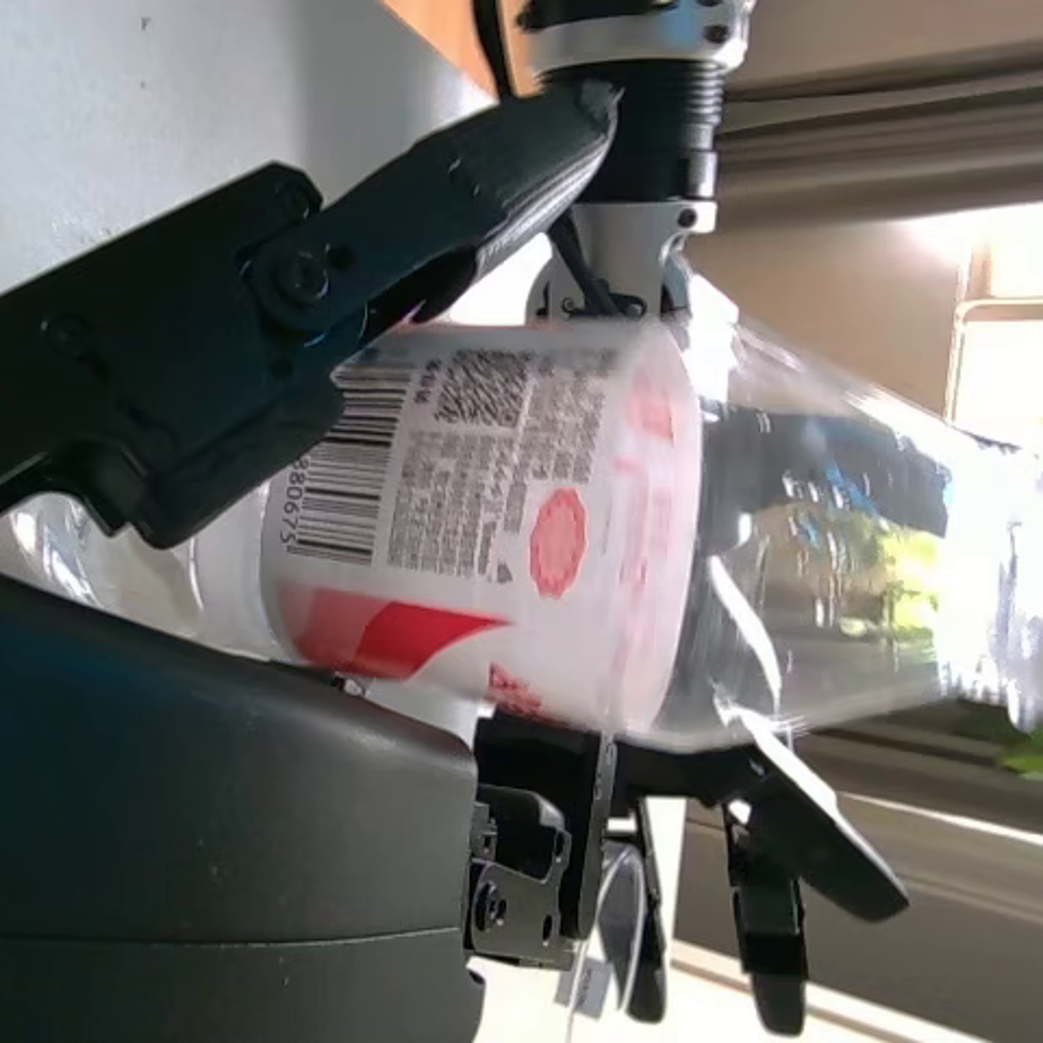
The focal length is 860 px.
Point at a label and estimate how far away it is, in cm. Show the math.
Position in the image: (483, 533)
Opposite edges: (458, 690), (506, 331)
Size in the image = √((506 − 458)² + (690 − 331)²) = 362 px
Real size ≈ 4.6 cm
Depth = focal length × real size ÷ size in the image = 860 × 4.6 ÷ 362 = 10.9 cm
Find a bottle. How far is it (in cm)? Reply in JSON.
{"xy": [657, 533], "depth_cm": 9.2}
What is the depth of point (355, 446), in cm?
11.1
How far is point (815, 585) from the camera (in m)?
0.093
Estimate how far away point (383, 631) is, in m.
0.109
